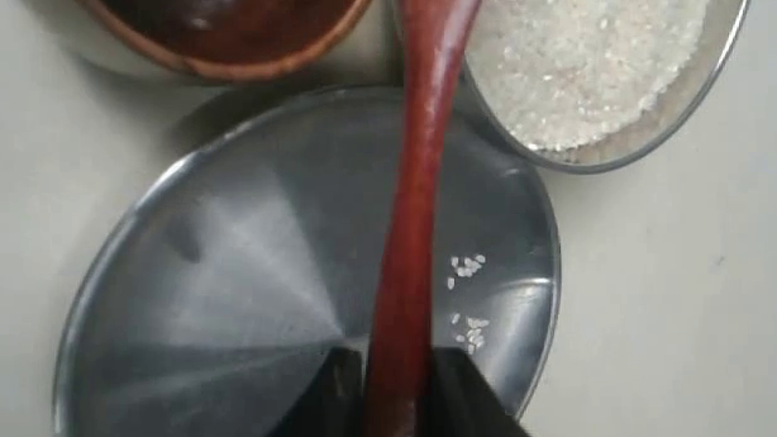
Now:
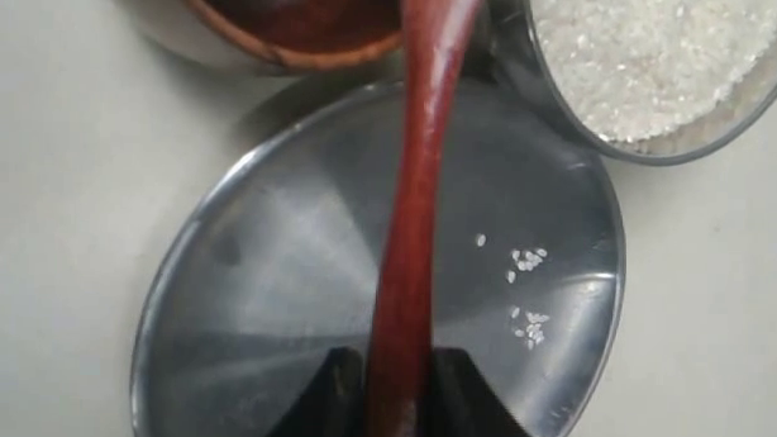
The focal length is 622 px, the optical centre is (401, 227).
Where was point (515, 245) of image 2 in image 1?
[454, 251]
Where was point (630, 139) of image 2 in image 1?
[559, 148]
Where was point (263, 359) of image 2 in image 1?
[197, 372]
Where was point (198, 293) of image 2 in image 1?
[124, 306]
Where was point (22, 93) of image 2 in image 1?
out of view
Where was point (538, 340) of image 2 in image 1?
[478, 344]
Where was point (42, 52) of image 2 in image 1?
out of view
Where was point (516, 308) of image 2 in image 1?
[457, 314]
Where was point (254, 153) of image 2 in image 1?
[182, 163]
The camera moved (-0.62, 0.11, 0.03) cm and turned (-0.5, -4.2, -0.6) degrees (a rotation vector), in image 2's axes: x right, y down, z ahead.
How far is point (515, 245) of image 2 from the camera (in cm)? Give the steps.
Same point in image 1: (454, 251)
Lens distortion: small
Corrected for the turn = (454, 251) rotated by (0.5, 4.2, 0.6) degrees = (500, 247)
Parallax in x = 500 - 515 = -15 px
Pixels from centre = 500 - 401 = 99 px
Depth = (focal length · move right - pixels from centre · move ahead) / parallax = (622 · (-0.62) - 99 · 0.03) / (-15) = (-385.64 - 2.97) / (-15) = -388.61 / (-15) = 25.9 cm
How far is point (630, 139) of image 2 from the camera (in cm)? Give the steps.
Same point in image 1: (559, 148)
Lens distortion: small
Corrected for the turn = (559, 148) rotated by (0.5, 4.2, 0.6) degrees = (610, 143)
Parallax in x = 610 - 630 = -20 px
Pixels from centre = 610 - 401 = 209 px
Depth = (focal length · move right - pixels from centre · move ahead) / parallax = (622 · (-0.62) - 209 · 0.03) / (-20) = (-385.64 - 6.27) / (-20) = -391.91 / (-20) = 19.6 cm
